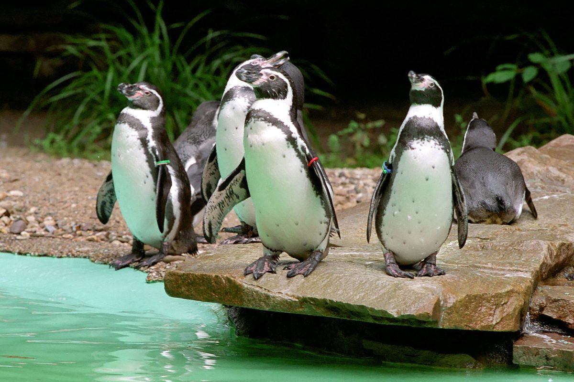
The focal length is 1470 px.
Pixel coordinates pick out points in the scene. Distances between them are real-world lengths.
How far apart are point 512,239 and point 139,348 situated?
2.04 metres

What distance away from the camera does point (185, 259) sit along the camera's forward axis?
8891mm

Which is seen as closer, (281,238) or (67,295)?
(281,238)

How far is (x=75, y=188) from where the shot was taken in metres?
12.7

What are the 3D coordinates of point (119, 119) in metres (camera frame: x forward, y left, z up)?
(8.59, 0.98, 0.42)

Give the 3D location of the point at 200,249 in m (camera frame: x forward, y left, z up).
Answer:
(9.66, 0.57, -0.39)

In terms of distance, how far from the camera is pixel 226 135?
26.3 feet

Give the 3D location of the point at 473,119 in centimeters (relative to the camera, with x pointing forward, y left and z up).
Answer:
(1006, -128, 49)

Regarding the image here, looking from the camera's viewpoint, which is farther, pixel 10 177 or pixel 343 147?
pixel 343 147

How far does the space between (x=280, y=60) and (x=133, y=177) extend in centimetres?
146

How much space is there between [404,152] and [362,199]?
6530mm

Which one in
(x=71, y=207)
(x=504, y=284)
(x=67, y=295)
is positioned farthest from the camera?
(x=71, y=207)

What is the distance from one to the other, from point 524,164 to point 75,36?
35.7 ft

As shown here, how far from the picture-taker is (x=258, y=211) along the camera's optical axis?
6.26m

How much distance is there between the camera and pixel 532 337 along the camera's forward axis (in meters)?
6.04

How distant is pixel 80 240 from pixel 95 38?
32.2ft

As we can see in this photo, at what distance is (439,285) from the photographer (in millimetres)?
5586

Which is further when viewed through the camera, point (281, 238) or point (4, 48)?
point (4, 48)

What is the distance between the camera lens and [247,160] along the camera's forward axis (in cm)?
611

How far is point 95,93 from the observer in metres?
16.5

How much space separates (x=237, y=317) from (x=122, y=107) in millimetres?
9622

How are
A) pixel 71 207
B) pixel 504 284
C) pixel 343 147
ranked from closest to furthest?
pixel 504 284 → pixel 71 207 → pixel 343 147

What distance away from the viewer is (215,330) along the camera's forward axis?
7.00 metres
